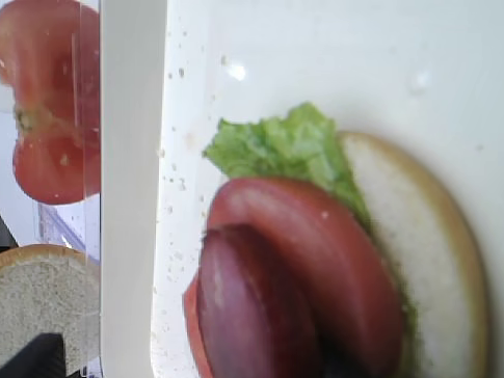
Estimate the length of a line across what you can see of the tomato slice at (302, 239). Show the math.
True size ≈ 5.2 cm
Opposite edges: (235, 179), (405, 331)
Size in pixels = sqrt((405 - 235)^2 + (331 - 179)^2) = 228 px
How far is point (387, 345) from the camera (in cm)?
10.6
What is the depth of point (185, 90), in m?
0.196
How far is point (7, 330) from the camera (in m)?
0.269
